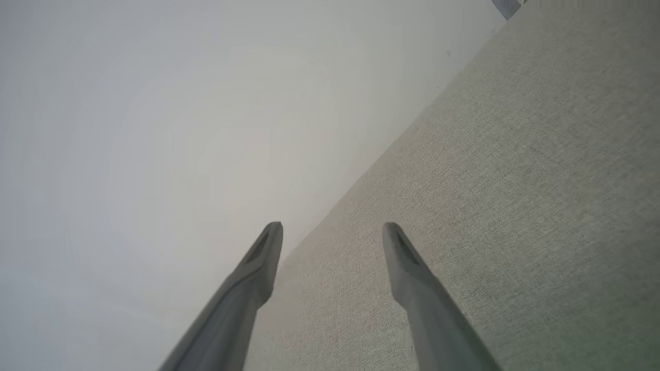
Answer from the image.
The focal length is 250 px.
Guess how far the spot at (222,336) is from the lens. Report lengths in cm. 6.9 centimetres.
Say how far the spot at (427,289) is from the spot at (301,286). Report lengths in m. 0.348 metres.
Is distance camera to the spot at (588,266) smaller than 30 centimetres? Yep.
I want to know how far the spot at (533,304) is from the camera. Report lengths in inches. 5.4 inches.
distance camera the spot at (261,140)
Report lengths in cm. 54.2 centimetres.
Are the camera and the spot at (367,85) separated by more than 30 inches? Nope.
